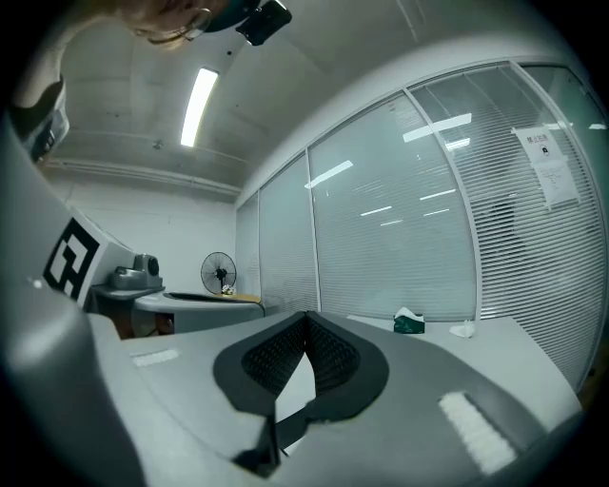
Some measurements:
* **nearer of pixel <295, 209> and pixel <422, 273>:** pixel <422, 273>
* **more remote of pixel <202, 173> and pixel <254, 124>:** pixel <202, 173>
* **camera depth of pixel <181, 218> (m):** 2.27
